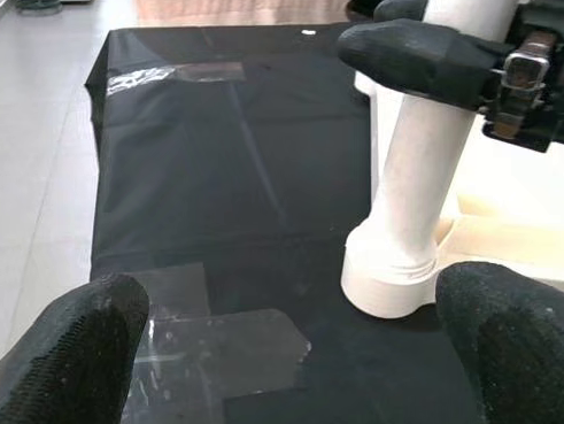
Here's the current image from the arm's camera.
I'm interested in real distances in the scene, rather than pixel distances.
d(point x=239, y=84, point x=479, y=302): 54.7 cm.
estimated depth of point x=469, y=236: 30.7 cm.
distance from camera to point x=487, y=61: 19.8 cm.
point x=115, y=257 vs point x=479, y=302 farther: Point x=115, y=257.
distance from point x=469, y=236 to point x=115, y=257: 24.9 cm.
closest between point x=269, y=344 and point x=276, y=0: Point x=269, y=344.
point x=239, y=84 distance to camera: 59.6 cm.
